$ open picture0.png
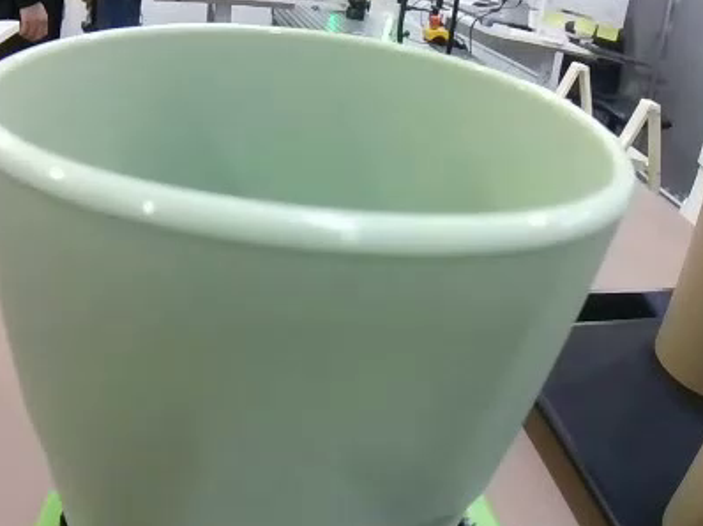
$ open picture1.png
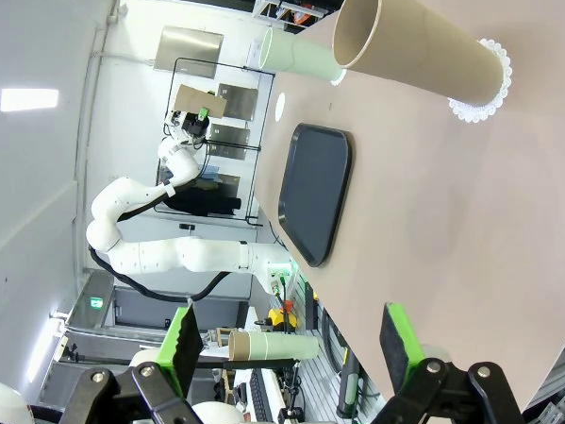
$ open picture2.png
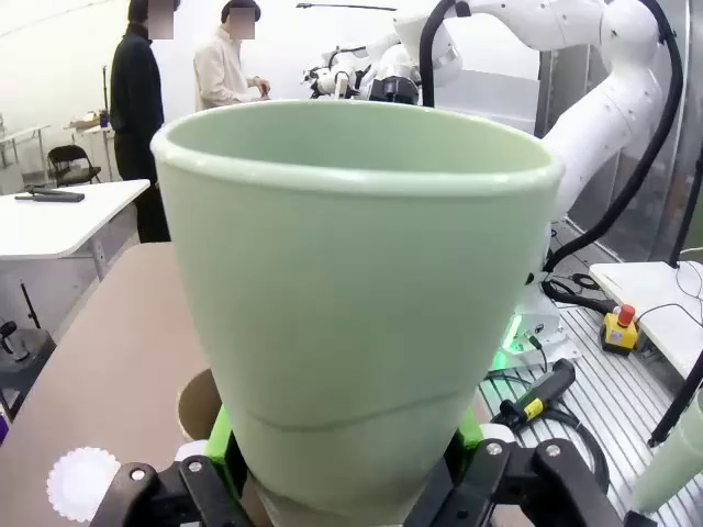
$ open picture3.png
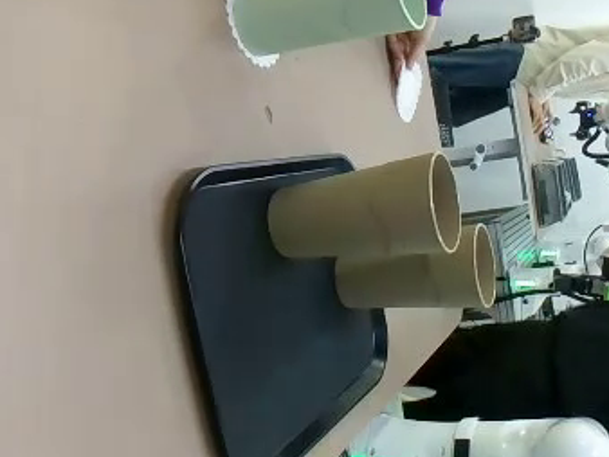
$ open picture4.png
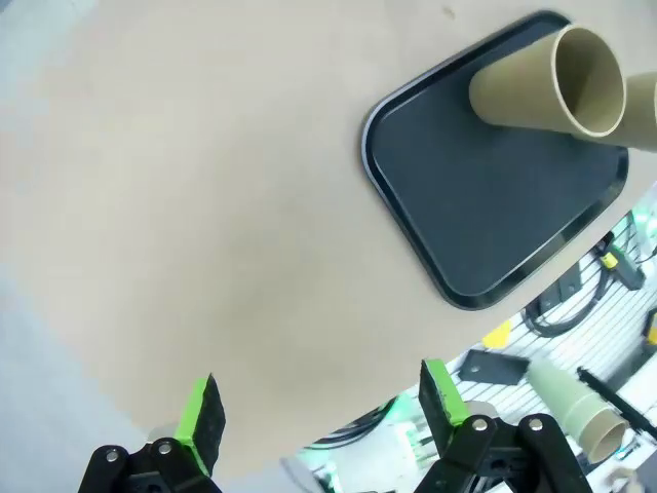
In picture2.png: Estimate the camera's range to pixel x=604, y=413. 59.0 centimetres
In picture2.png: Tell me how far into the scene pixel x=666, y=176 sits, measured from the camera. 232.8 centimetres
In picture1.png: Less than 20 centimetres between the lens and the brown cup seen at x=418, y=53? no
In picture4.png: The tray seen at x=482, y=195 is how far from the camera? 38.4 centimetres
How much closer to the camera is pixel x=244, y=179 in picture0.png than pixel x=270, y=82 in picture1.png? 412.6 centimetres
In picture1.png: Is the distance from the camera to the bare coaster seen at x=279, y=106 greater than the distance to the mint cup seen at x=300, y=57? yes
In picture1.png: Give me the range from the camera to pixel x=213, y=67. 400.7 centimetres
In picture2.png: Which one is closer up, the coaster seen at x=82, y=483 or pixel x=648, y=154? the coaster seen at x=82, y=483
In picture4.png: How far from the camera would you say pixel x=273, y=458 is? 45.3 centimetres
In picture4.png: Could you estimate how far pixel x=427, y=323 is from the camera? 42.0 centimetres
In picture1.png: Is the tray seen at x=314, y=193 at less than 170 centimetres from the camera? yes
